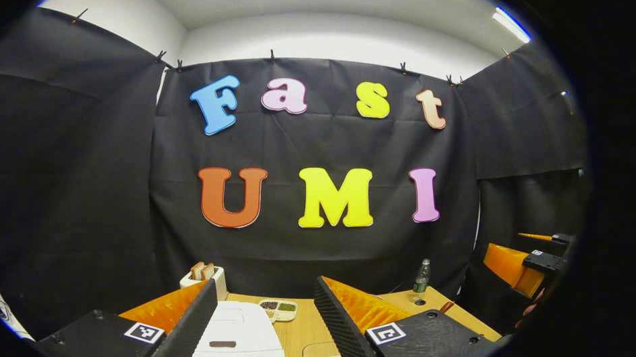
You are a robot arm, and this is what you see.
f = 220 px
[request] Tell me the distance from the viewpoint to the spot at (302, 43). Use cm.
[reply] Approx. 120.5 centimeters.
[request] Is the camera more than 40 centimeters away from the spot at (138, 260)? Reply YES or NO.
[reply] YES.
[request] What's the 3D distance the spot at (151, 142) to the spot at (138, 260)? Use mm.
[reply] Approx. 650 millimeters.
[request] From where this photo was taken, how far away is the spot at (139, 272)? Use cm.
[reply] Approx. 60.8 centimeters.
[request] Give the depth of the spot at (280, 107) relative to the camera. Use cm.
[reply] Approx. 96.2 centimeters.
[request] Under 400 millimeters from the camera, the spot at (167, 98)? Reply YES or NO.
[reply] NO.
